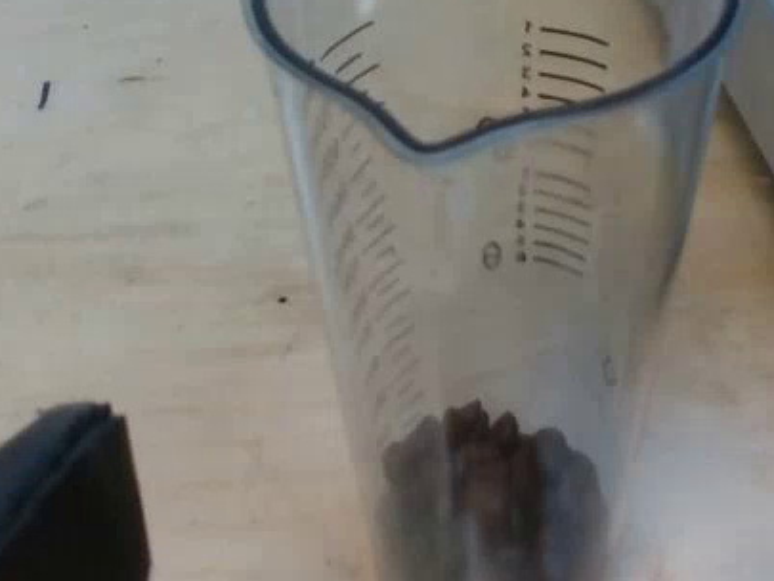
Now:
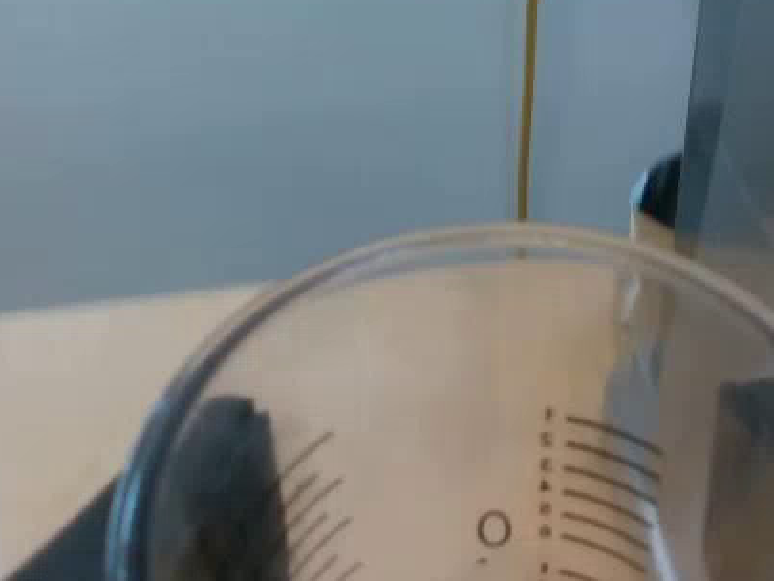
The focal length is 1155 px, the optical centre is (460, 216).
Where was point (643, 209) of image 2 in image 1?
out of view
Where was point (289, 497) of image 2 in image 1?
moved
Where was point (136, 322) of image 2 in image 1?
out of view
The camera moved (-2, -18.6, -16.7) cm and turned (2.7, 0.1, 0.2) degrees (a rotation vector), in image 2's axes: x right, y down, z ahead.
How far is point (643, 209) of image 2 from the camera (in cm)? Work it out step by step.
In image 1: out of view, so can't triangulate
Depth ≈ 54.8 cm
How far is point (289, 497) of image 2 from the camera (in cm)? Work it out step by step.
In image 1: it moved, so can't triangulate
Depth ≈ 10.4 cm
